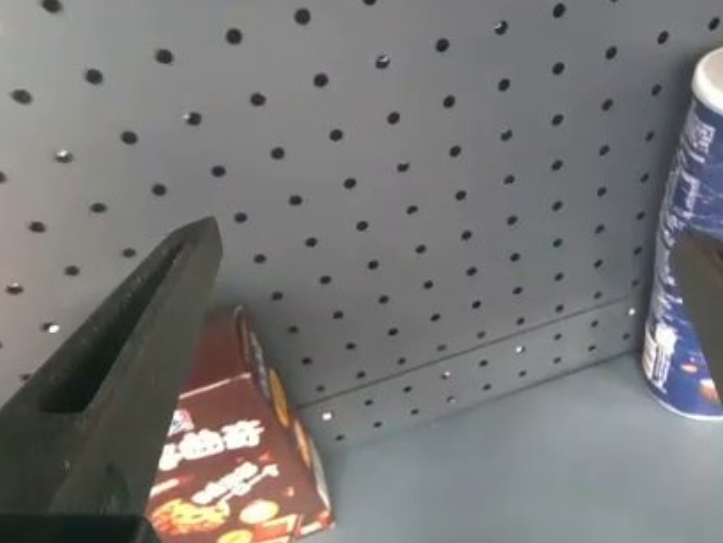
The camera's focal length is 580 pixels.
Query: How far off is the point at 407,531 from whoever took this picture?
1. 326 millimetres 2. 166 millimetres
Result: 1
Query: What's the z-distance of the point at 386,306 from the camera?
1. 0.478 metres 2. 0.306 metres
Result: 2
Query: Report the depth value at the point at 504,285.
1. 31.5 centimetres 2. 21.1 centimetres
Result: 1
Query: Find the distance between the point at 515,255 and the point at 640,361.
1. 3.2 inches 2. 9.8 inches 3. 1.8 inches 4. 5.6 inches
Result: 4
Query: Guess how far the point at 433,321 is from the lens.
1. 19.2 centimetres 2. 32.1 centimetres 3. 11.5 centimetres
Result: 2
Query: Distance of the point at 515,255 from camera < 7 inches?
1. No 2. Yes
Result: 1
